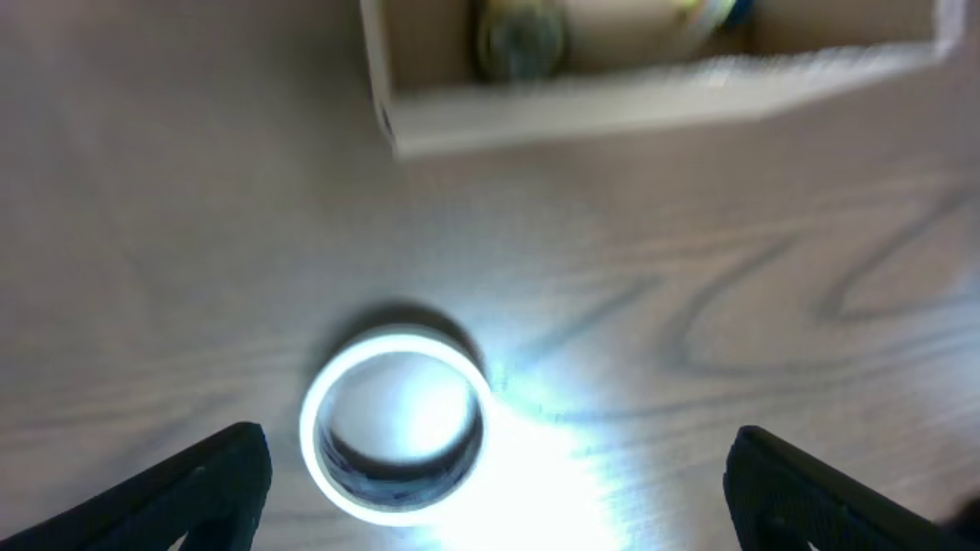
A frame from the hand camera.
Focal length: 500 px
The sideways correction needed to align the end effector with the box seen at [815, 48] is 14 centimetres to the right.
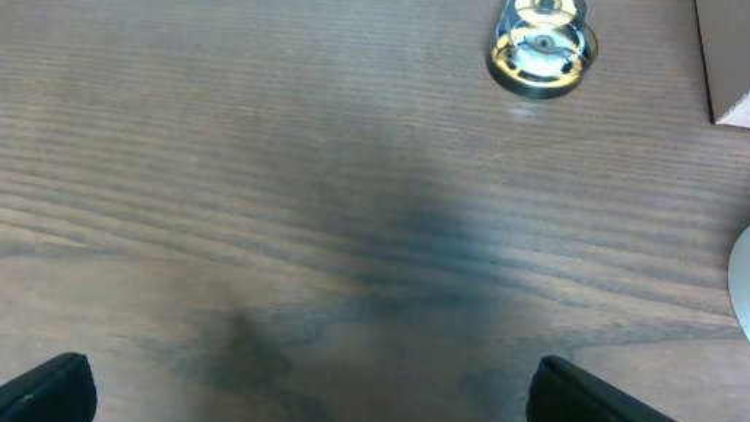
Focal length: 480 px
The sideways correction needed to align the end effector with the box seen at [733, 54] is 18 centimetres to the right.
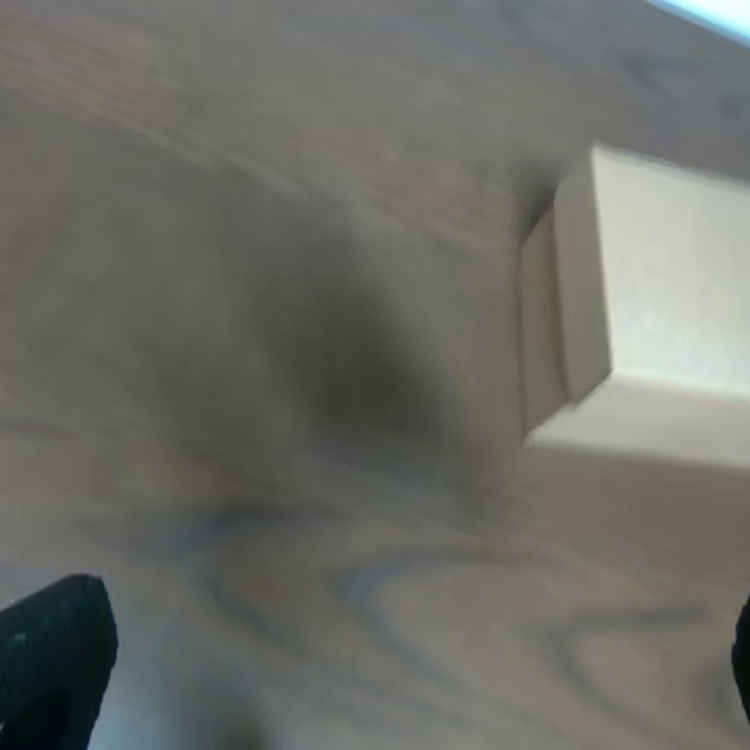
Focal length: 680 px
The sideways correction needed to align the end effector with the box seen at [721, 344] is 15 centimetres to the right.
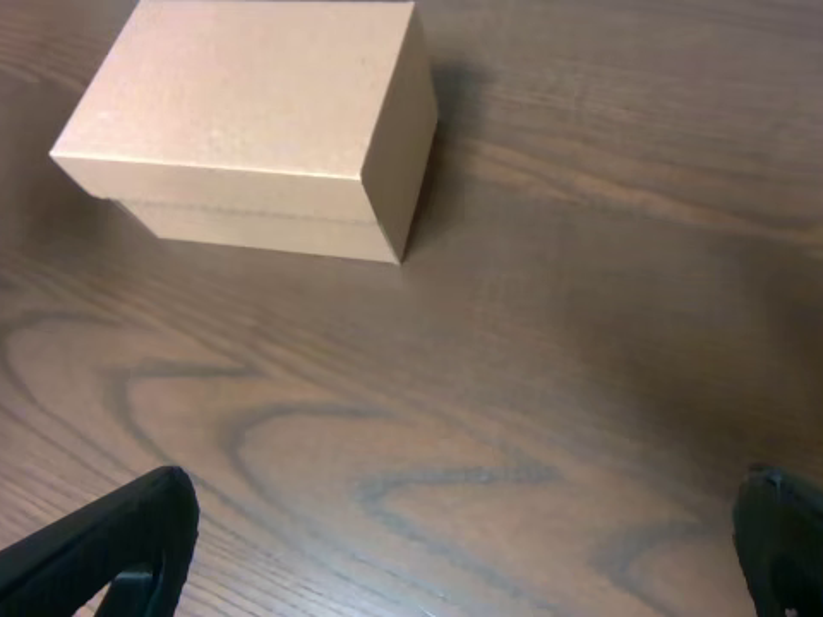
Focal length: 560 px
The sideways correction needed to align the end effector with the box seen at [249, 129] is 12 centimetres to the left.
